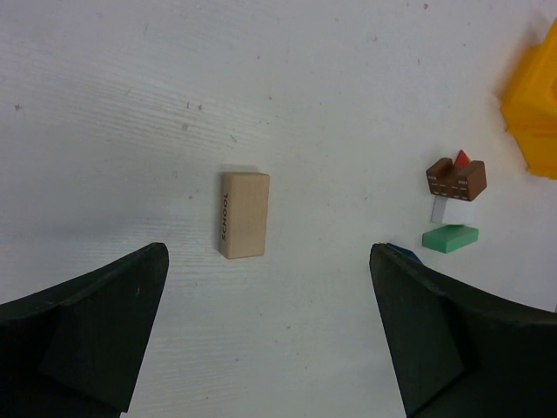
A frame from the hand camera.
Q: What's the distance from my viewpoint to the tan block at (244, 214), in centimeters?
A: 23.4cm
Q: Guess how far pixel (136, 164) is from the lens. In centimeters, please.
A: 20.3cm
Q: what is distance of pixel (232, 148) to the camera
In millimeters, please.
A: 234mm
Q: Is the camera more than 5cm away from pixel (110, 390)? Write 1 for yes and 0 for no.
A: 1
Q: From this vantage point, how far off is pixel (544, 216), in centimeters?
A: 53.3cm
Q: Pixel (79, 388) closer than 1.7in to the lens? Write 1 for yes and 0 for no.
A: 0
